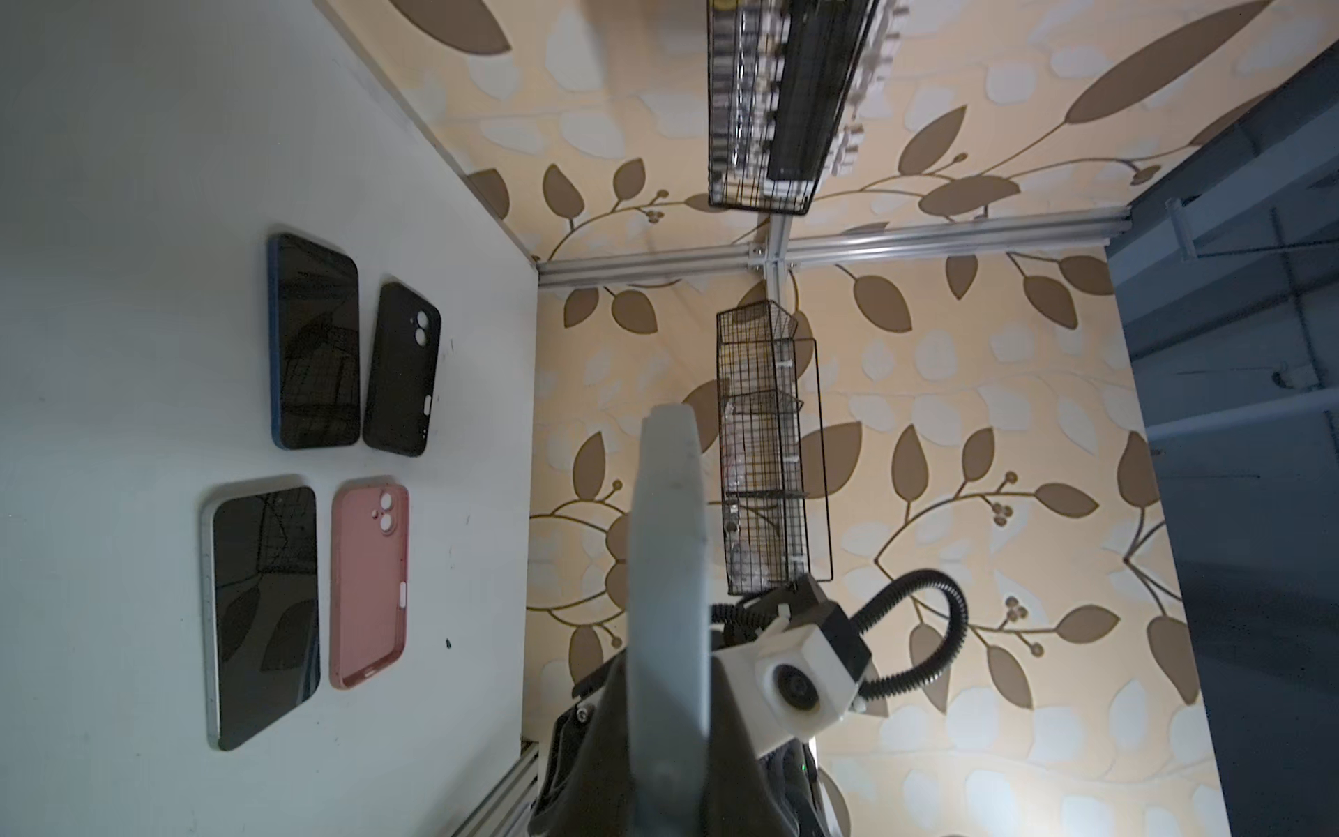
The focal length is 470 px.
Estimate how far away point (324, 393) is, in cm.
36.3
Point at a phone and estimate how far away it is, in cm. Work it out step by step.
Location: (314, 274)
Endpoints: (270, 341), (359, 339)
Span in pixels = √((359 - 270)² + (341 - 339)²) = 89 px
Actual span ≈ 6.5 cm
Depth = focal length · actual span / span in pixels = 470 · 6.5 / 89 = 34.3 cm
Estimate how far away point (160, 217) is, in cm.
26.8
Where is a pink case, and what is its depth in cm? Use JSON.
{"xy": [369, 553], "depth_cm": 40.5}
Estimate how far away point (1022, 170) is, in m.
0.637
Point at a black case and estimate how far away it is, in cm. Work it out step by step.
Location: (402, 376)
Endpoints: (392, 452), (412, 291)
Span in pixels = √((412 - 392)² + (452 - 291)²) = 162 px
Actual span ≈ 15.4 cm
Depth = focal length · actual span / span in pixels = 470 · 15.4 / 162 = 44.7 cm
